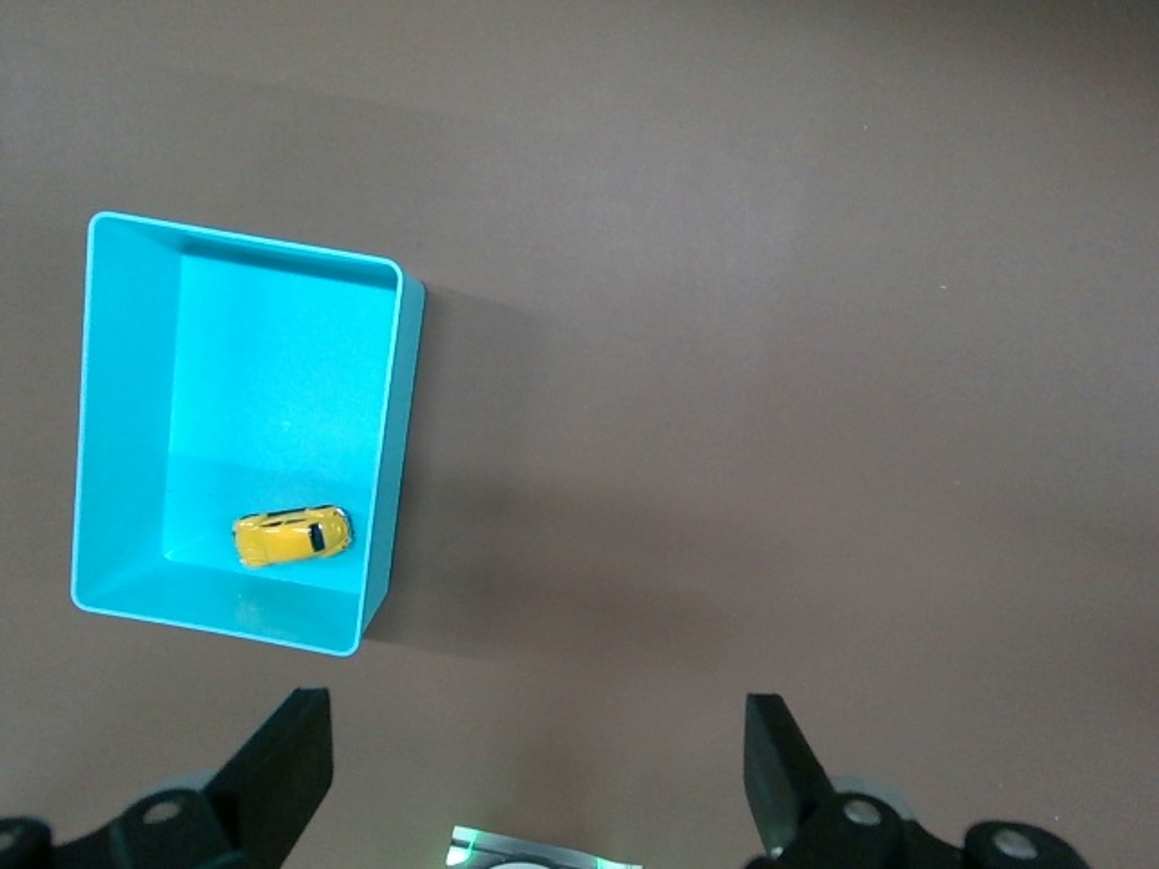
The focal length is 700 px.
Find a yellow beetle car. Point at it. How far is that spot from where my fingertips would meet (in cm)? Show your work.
Where the fingertips would meet: pixel (540, 707), depth ≈ 16.4 cm
Yellow beetle car: pixel (308, 533), depth ≈ 62.2 cm
Forward = object depth − fingertip depth = 62.2 − 16.4 = 45.8 cm
Right of the fingertips ≈ -23.5 cm
Down from the fingertips ≈ 1.9 cm
Distance = √(forward² + right² + down²) = √(45.8² + (-23.5)² + 1.9²) = 51.5 cm
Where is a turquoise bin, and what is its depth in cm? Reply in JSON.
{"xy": [247, 366], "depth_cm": 63.9}
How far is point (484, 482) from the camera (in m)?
0.649
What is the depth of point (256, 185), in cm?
61.5
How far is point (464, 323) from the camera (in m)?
0.627
